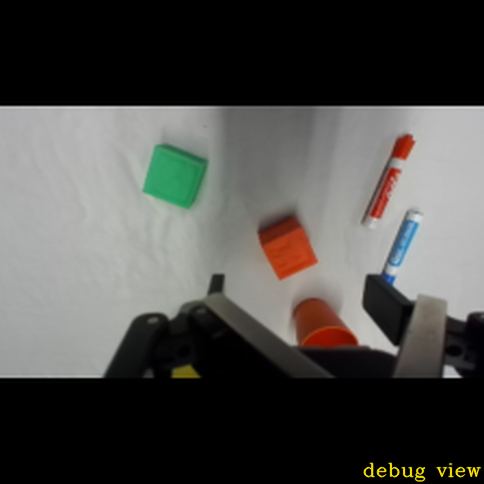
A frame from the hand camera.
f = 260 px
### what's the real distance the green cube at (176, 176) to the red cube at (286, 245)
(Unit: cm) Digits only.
15.7

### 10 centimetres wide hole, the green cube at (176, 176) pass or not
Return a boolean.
true

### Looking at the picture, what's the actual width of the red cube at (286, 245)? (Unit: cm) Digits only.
5.7

